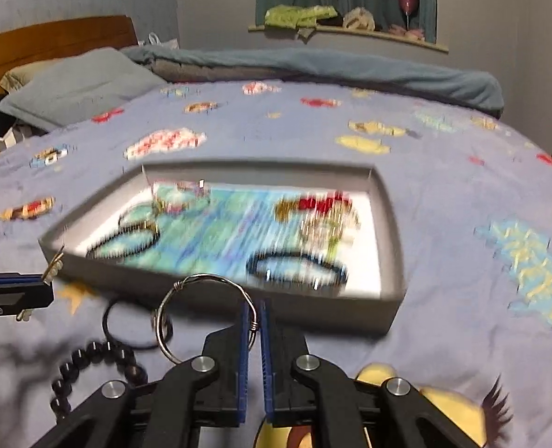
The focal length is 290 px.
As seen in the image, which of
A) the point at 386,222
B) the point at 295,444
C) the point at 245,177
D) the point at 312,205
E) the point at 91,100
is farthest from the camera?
the point at 91,100

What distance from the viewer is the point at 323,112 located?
679 mm

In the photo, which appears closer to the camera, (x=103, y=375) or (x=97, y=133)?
(x=103, y=375)

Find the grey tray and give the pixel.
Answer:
(389, 306)

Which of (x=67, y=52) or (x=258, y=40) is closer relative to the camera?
(x=67, y=52)

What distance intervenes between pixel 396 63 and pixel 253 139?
95.0cm

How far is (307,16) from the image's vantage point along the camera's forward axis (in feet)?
5.923

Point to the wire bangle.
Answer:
(204,317)

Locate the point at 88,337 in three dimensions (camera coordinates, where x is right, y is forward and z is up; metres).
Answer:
(-0.139, 0.168, -0.084)

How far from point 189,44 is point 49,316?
2.661 meters

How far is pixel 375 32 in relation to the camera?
5.986 ft

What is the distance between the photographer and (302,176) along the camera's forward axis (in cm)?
31.7

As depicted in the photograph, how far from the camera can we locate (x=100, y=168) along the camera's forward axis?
0.429m

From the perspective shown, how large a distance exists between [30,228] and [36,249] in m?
0.062

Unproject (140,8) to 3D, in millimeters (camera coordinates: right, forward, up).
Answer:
(-945, 1491, 1624)

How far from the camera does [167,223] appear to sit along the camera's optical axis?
10.85 inches

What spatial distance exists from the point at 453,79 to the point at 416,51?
47.74 inches

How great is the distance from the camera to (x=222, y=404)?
0.064 metres

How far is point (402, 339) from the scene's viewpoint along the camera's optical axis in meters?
0.152
